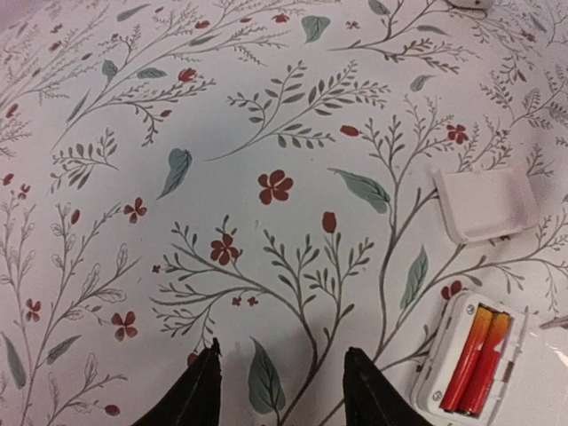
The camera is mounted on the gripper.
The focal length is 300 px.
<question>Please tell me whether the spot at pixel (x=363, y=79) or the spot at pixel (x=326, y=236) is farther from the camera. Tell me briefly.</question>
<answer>The spot at pixel (x=363, y=79) is the more distant one.</answer>
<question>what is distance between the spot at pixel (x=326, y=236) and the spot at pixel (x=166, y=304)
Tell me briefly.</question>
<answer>I'd say 0.074 m.</answer>
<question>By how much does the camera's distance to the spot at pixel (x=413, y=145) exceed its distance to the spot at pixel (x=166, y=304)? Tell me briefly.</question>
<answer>0.022 m farther.</answer>
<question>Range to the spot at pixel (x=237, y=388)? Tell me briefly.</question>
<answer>The spot at pixel (x=237, y=388) sits about 0.106 m away.</answer>
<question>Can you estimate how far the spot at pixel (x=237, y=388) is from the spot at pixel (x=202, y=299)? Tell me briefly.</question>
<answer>Close to 0.040 m.</answer>
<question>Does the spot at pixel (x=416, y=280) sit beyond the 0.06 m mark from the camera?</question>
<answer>Yes</answer>
